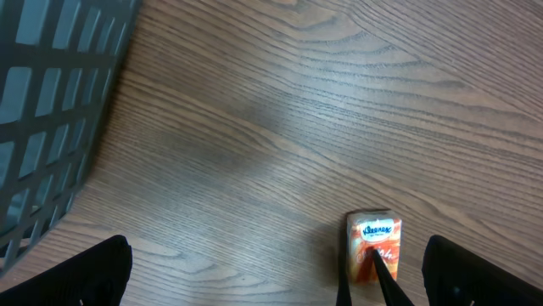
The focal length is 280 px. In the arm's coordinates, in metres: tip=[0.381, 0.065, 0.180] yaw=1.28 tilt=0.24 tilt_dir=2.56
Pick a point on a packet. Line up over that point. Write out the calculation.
Packet: pixel (374, 226)
Where the gripper would land: (258, 146)
Offset right in the image ≈ 0.118 m
Offset up in the image ≈ -0.080 m
Image right, in the arm's axes = (cos(yaw), sin(yaw)) = (cos(1.28), sin(1.28)) = (0.287, 0.958)
Image up, in the arm's axes = (-sin(yaw), cos(yaw)) = (-0.958, 0.287)
Move = offset right × image right + offset up × image up = 0.118 × (0.287, 0.958) + (-0.080) × (-0.958, 0.287) = (0.111, 0.090) m
Target = tip + move = (0.381, 0.065) + (0.111, 0.090) = (0.492, 0.155) m
Distance to move = √(0.111² + 0.090²) = 0.143 m
Lined up already (within 0.02 m)? 0.143 ≥ 0.02, so no
